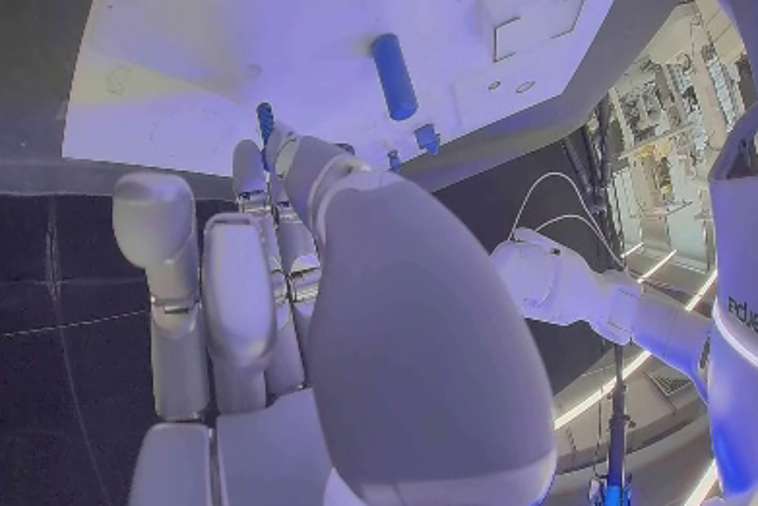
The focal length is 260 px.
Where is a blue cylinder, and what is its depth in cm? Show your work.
Pixel: (388, 55)
Opposite edges: (381, 35), (407, 118)
Size in pixels = sqrt((407 - 381)^2 + (118 - 35)^2) = 87 px
Real size ≈ 4.4 cm
Depth = focal length * real size / size in pixels = 260 * 4.4 / 87 = 13.1 cm
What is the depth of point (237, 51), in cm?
12.4
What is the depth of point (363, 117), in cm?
23.9
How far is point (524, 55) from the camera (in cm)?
18.4
